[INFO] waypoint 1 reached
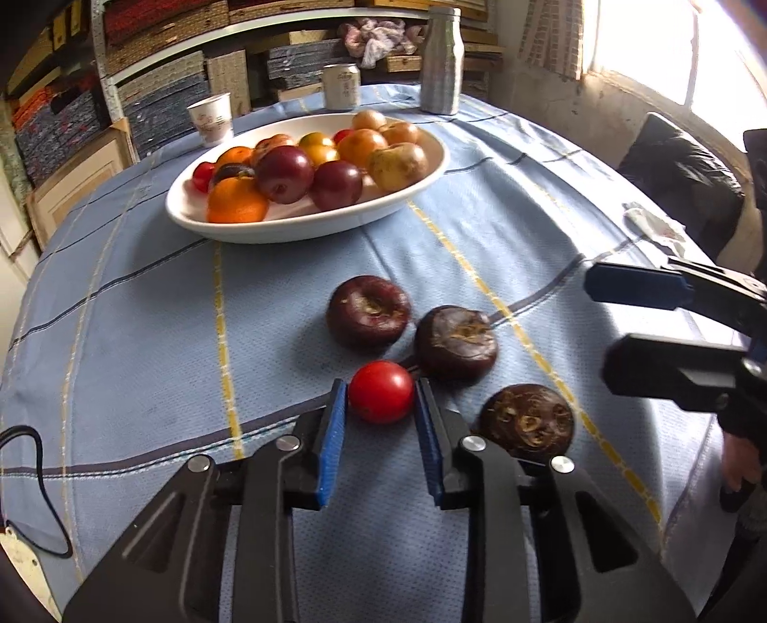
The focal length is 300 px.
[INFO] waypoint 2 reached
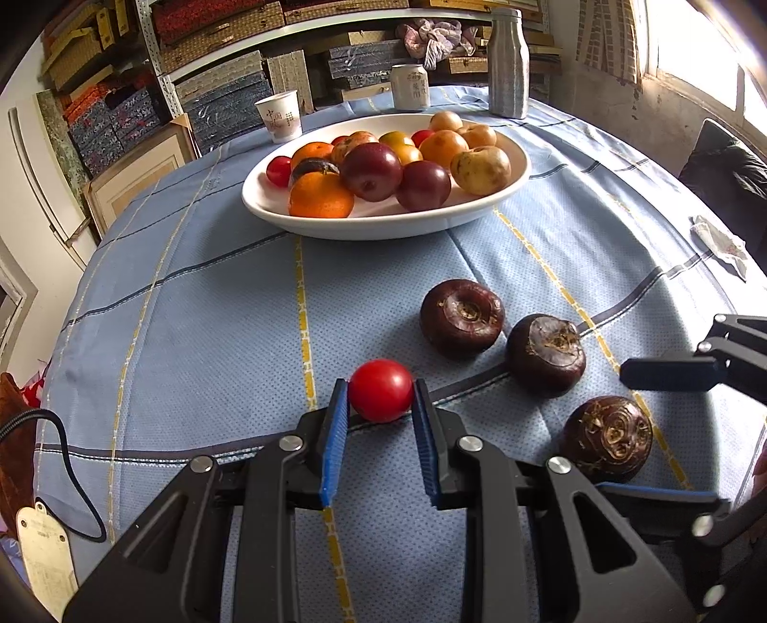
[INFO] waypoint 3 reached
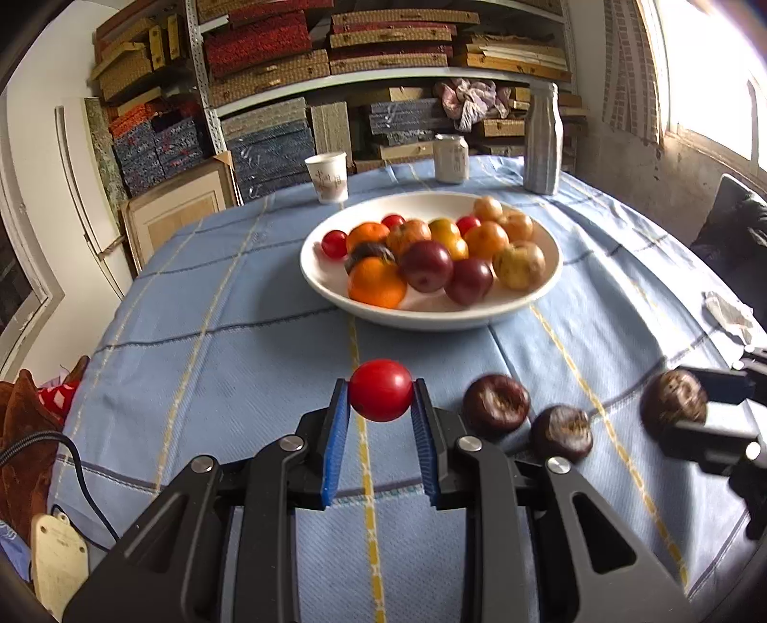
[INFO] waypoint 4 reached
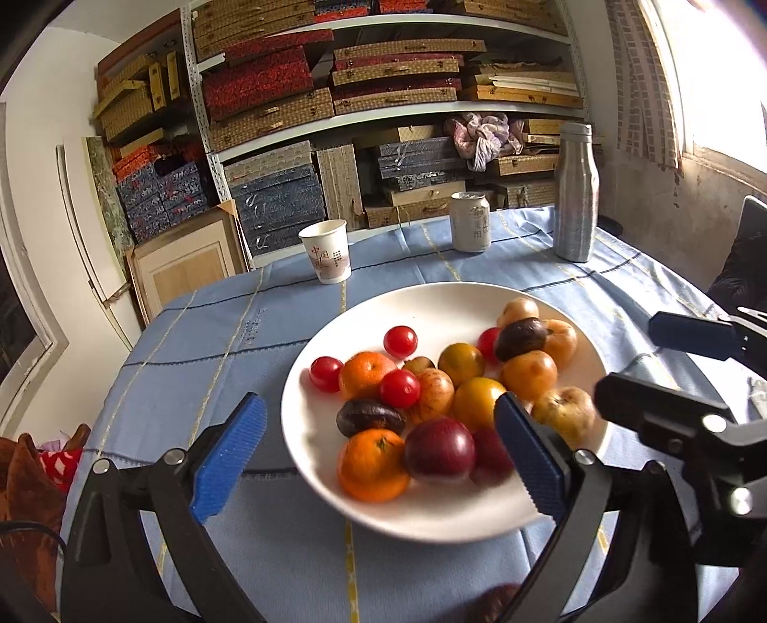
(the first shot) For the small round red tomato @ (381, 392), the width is three centimetres.
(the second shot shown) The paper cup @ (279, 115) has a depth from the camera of thirty-seven centimetres.
